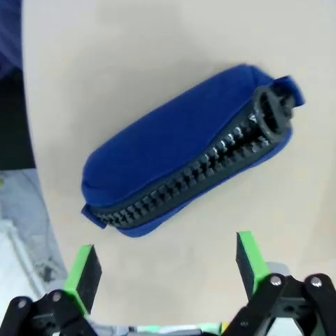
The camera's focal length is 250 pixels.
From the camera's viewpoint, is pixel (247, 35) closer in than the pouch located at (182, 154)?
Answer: No
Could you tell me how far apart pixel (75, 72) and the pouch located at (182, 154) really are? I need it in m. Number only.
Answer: 0.153
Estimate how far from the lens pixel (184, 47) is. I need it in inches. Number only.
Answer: 9.5
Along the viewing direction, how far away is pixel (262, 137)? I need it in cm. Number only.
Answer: 18.5
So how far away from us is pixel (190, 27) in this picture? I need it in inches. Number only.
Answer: 9.2
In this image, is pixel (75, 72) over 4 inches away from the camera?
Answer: Yes
